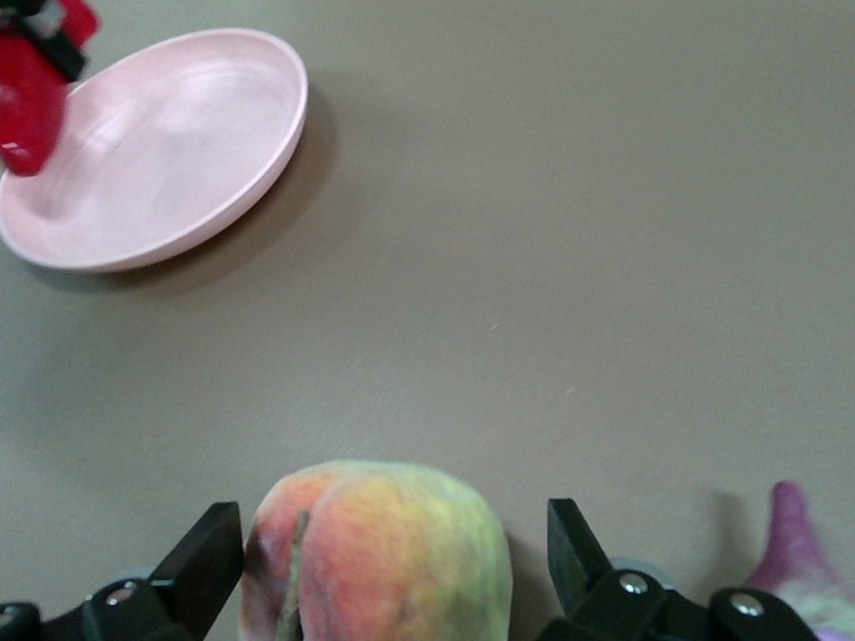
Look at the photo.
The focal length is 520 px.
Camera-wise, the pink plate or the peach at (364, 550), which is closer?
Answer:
peach
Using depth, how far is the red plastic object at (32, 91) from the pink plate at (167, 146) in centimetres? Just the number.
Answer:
8.6
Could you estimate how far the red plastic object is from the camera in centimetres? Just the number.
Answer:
25.1
